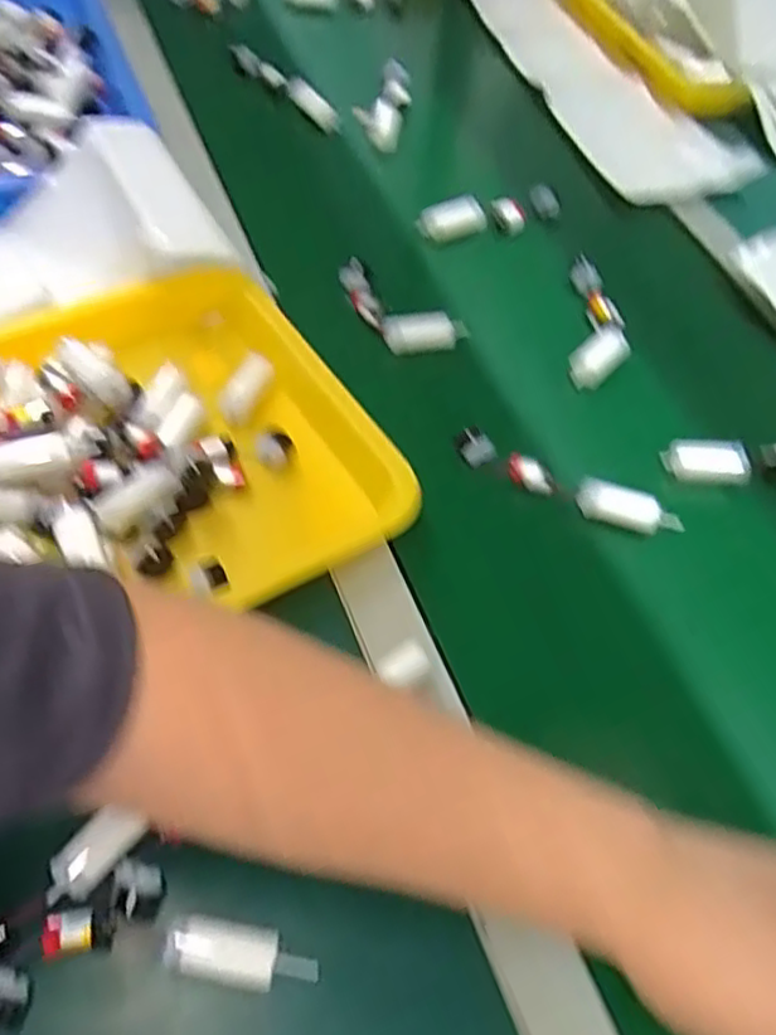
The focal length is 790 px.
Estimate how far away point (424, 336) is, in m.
0.59
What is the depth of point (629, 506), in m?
0.51
